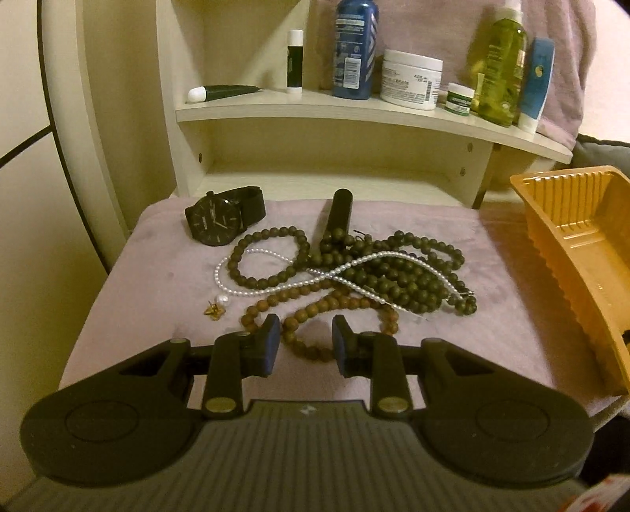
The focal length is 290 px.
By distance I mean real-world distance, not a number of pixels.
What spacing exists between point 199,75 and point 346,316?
0.290 metres

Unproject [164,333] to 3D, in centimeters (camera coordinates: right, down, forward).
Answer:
(-9.1, 5.2, 16.6)

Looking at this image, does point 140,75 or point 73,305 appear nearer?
point 140,75

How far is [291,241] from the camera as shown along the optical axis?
238mm

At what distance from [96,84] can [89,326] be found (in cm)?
32.2

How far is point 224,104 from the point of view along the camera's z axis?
0.781 feet

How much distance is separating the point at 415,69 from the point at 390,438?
290 millimetres

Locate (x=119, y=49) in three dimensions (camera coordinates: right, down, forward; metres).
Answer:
(-0.243, -0.260, 0.252)

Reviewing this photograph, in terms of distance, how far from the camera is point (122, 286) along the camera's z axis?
0.192 meters

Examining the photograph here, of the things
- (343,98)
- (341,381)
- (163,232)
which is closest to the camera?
(341,381)

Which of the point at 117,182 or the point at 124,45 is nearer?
the point at 124,45

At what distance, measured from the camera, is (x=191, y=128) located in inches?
10.68

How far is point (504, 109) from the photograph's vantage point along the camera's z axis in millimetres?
252

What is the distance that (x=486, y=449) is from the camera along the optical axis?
0.129 ft

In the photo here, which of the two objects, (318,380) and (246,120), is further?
(246,120)

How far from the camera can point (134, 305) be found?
0.591 ft

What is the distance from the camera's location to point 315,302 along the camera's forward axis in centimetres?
18.8

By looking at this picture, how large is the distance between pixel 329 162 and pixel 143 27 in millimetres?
311

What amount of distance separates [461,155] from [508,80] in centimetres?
12.1

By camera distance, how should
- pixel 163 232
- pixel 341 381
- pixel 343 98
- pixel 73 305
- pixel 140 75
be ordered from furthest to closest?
pixel 73 305 → pixel 140 75 → pixel 343 98 → pixel 163 232 → pixel 341 381

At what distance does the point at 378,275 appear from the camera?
196mm

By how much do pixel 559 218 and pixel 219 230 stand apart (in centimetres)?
38.2

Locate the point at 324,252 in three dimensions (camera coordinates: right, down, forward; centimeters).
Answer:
(1.2, 0.1, 21.2)
